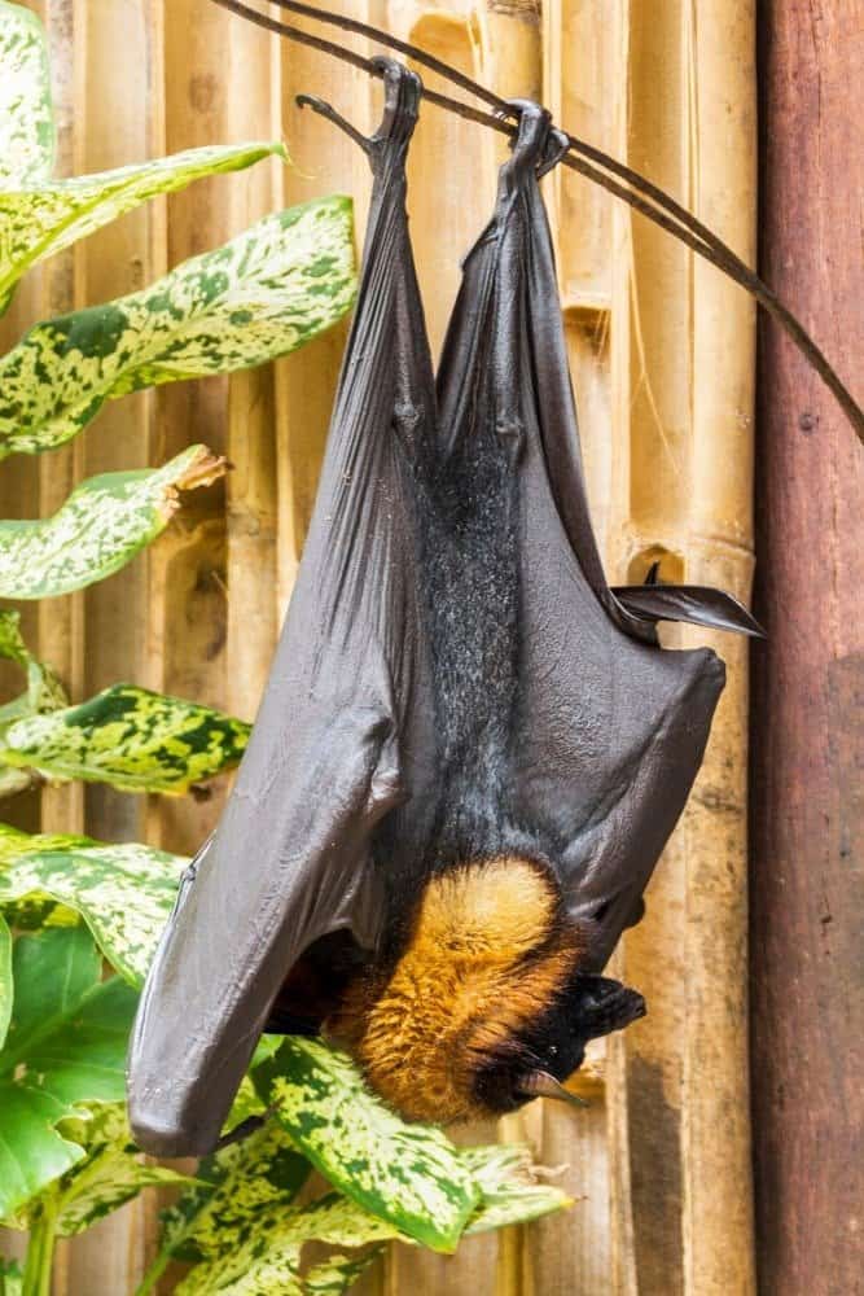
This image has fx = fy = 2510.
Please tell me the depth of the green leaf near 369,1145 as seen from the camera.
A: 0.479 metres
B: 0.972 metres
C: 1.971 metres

B

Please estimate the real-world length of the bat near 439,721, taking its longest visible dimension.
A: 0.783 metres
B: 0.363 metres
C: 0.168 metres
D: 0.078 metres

B

